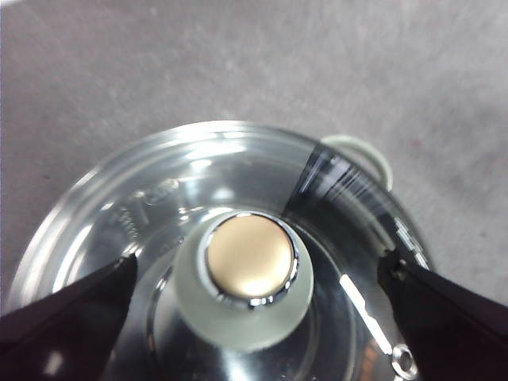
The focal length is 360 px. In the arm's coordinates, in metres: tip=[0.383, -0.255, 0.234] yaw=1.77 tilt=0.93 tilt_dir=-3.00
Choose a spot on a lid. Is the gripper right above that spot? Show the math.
Lid: pixel (198, 170)
Spot straight below the gripper: (253, 290)
Offset right in the picture ≈ -0.037 m
Offset up in the picture ≈ 0.109 m
Picture right, in the arm's axes = (cos(yaw), sin(yaw)) = (cos(1.77), sin(1.77)) = (-0.198, 0.980)
Picture up, in the arm's axes = (-sin(yaw), cos(yaw)) = (-0.980, -0.198)
Move = offset right * picture right + offset up * picture up = -0.037 * (-0.198, 0.980) + 0.109 * (-0.980, -0.198) = (-0.099, -0.058) m
Target = tip + move = (0.383, -0.255) + (-0.099, -0.058) = (0.284, -0.313) m
Distance to move = sqrt((-0.099)^2 + (-0.058)^2) = 0.115 m
Lined up (within 0.02 m)? 0.115 >= 0.02, so no
